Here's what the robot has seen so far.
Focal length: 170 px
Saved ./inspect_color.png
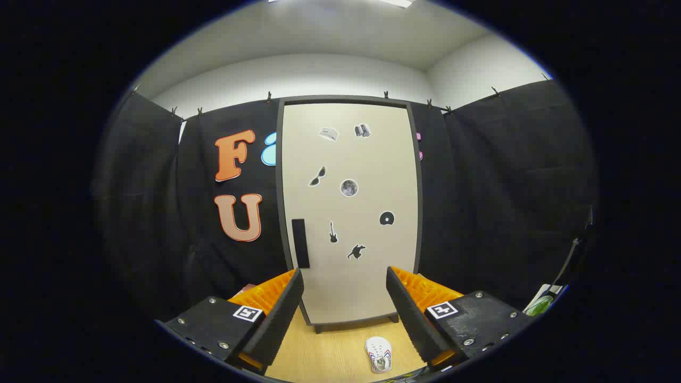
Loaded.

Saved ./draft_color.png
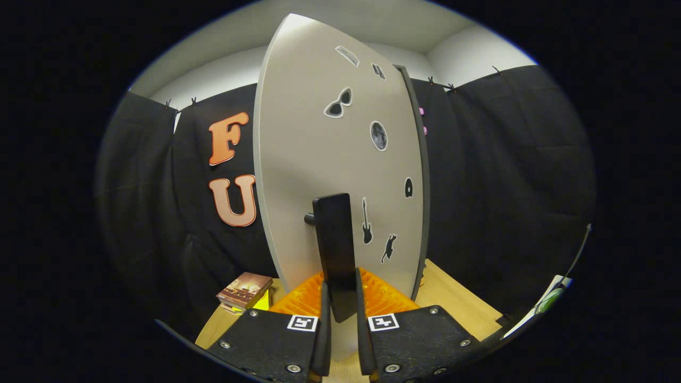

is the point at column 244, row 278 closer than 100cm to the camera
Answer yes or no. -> Yes.
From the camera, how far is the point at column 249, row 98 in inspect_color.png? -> Around 104.3cm.
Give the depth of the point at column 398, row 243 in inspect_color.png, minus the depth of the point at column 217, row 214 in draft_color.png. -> -28.6cm.
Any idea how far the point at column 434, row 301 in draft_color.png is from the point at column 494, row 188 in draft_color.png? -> Around 80.2cm.
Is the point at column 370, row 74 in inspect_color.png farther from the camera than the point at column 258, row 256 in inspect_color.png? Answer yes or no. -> Yes.
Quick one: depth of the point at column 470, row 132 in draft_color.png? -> Around 83.1cm.
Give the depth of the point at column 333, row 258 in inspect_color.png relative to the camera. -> Around 43.3cm.
